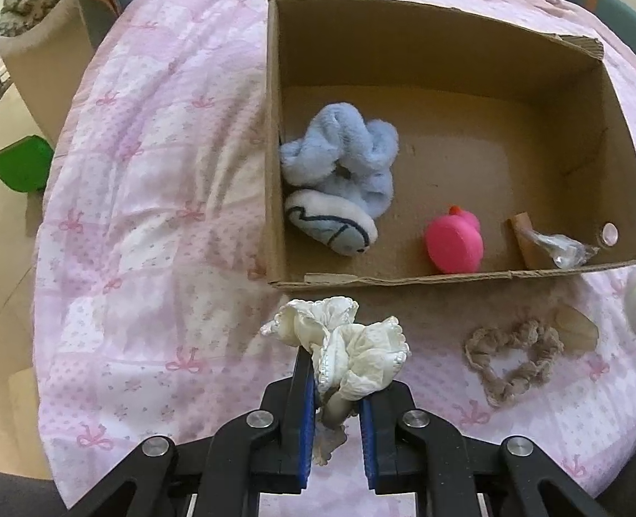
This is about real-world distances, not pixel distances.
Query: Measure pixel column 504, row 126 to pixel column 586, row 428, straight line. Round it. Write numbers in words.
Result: Eleven inches.
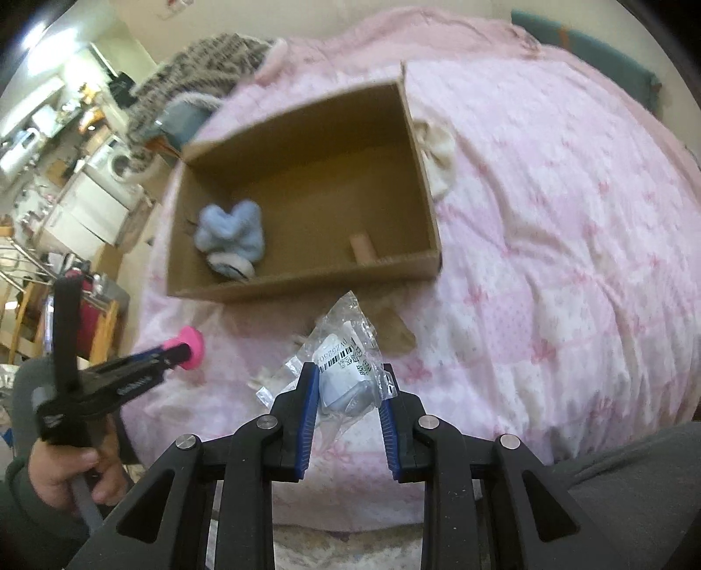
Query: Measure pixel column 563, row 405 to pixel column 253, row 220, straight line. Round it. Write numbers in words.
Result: Fifteen inches.
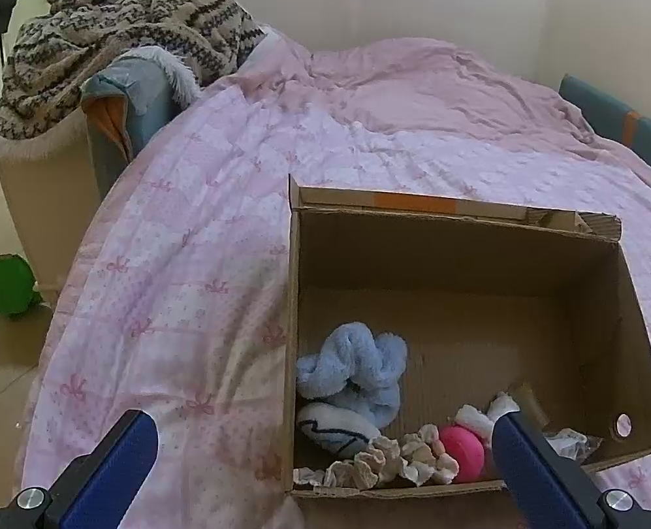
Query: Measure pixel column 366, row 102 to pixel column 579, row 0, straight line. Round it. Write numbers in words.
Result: Forty-eight inches.
